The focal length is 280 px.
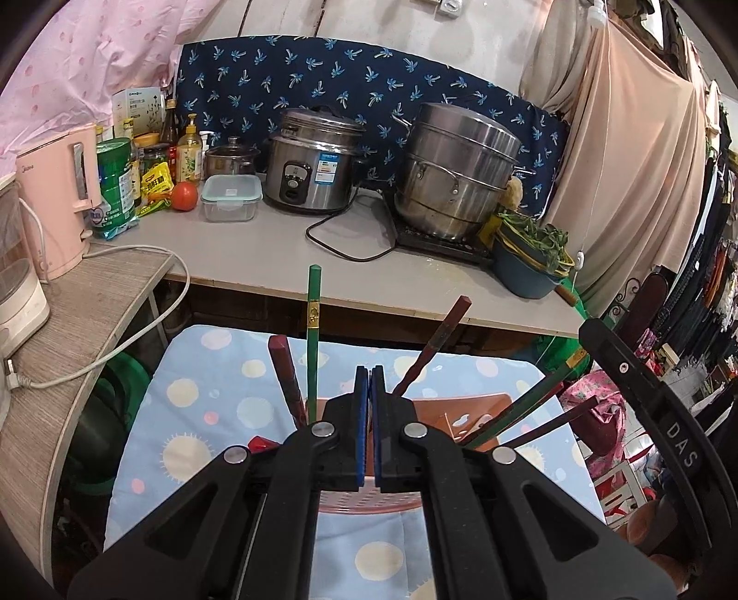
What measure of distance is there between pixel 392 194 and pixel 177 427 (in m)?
0.829

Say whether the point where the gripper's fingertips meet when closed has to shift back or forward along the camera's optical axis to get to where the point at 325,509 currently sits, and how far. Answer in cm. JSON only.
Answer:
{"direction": "forward", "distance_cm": 10.3}

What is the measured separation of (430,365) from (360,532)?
28.2 cm

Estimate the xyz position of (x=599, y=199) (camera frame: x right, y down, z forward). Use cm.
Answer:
(90.2, -39.1, 78.8)

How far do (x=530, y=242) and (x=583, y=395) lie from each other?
25.38 inches

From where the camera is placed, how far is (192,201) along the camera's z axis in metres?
0.573

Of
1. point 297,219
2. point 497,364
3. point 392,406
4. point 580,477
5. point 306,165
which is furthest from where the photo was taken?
point 297,219

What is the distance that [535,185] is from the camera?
83.7cm

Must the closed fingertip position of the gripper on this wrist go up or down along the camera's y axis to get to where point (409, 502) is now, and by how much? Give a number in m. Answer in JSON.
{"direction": "down", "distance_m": 0.179}

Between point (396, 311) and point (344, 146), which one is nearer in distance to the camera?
point (396, 311)

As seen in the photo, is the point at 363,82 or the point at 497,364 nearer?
the point at 497,364

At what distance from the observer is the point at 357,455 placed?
7.1 cm

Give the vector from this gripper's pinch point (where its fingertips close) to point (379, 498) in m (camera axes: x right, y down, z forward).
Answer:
(0.008, 0.140, 0.074)

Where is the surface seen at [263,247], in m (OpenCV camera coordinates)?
(-0.214, -0.104, 0.536)

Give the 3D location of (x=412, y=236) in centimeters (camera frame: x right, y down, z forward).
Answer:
(10.0, -14.9, 65.8)

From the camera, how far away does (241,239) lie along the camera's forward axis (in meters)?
0.541

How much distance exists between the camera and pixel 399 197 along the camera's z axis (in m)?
0.695

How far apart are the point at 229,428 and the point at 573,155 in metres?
1.217

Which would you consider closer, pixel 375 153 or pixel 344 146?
pixel 344 146

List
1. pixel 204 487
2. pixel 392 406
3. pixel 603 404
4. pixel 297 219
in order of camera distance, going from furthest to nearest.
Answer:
pixel 603 404
pixel 297 219
pixel 392 406
pixel 204 487

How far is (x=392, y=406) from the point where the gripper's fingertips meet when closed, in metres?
0.036

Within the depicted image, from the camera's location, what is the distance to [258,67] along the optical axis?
24.70 inches

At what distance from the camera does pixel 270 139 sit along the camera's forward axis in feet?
1.990

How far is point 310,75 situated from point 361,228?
547 millimetres

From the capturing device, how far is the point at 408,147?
0.621 metres

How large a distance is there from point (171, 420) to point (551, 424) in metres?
0.387

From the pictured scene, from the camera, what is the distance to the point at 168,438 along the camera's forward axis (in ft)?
0.795
